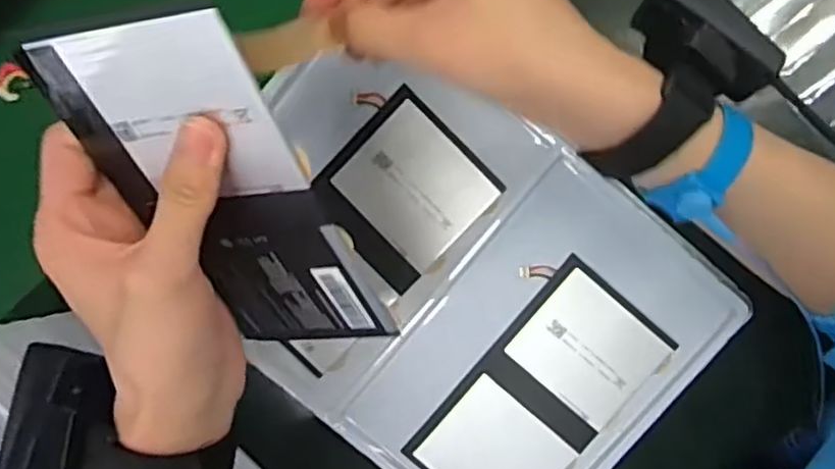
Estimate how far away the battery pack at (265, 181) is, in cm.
29.8
